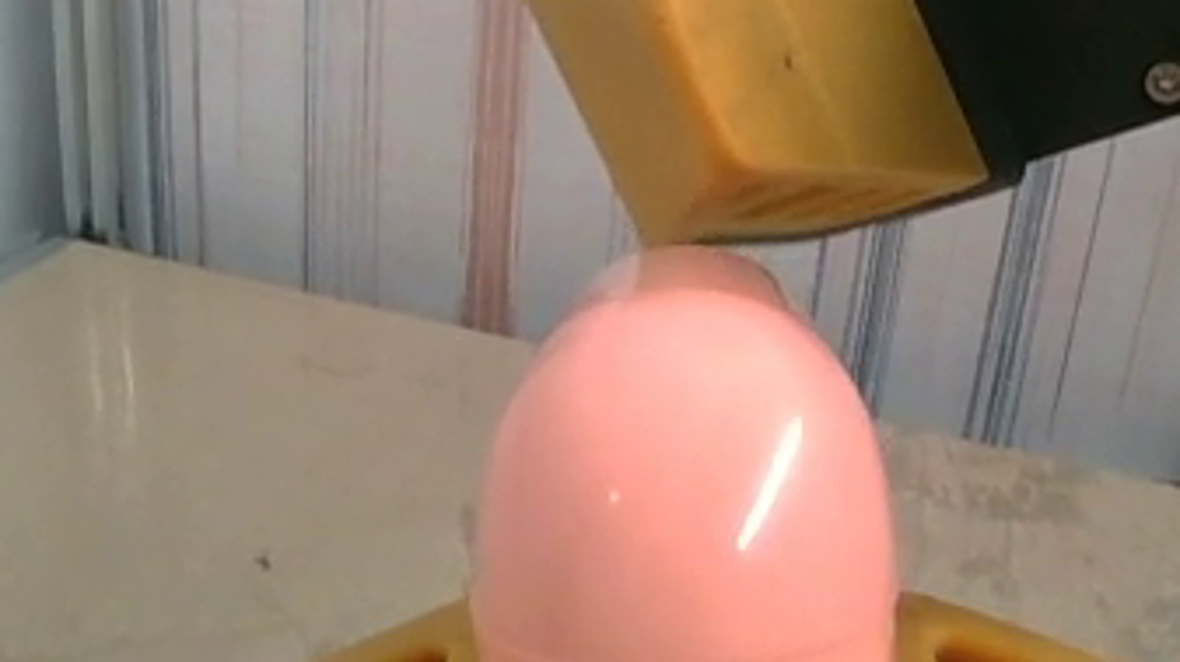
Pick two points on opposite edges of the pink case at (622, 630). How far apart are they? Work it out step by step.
Physical span ≈ 2.0 cm
Opposite edges: (477, 630), (891, 630)
Apparent span = 891 − 477 = 414 px
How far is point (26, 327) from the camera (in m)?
0.696
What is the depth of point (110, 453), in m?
0.601
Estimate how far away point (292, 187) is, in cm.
82.7
